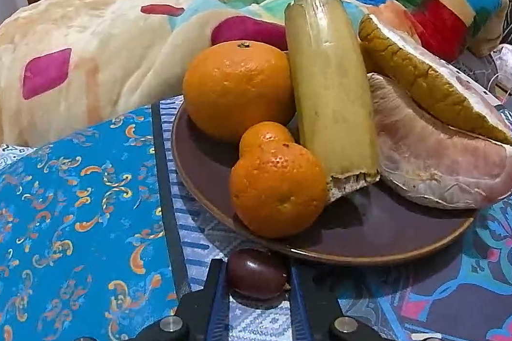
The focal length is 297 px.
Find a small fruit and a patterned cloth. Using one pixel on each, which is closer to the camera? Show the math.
Small fruit: pixel (256, 272), depth ≈ 11.4 cm
Patterned cloth: pixel (42, 220), depth ≈ 14.6 cm
Compare the depths: 11.4 < 14.6
Closer: small fruit
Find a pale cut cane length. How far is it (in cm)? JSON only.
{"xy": [329, 90], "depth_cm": 12.0}
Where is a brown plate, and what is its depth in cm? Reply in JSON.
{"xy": [380, 239], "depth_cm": 12.1}
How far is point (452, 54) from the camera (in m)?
0.46
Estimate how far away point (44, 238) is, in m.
0.14
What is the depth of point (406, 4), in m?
0.51
